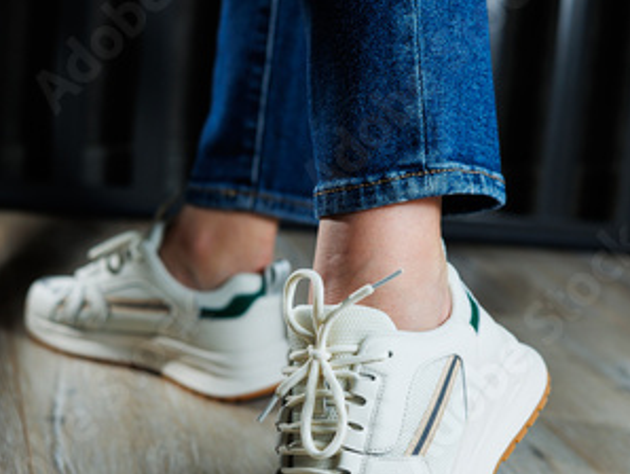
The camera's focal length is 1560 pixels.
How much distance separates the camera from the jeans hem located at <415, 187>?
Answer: roughly 0.892 m
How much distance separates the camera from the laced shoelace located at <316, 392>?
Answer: roughly 0.883 m
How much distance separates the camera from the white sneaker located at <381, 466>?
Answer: roughly 0.877 m
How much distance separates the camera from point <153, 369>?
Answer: roughly 1.261 m
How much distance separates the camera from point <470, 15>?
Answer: roughly 0.907 m
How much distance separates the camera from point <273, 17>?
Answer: roughly 1.240 m
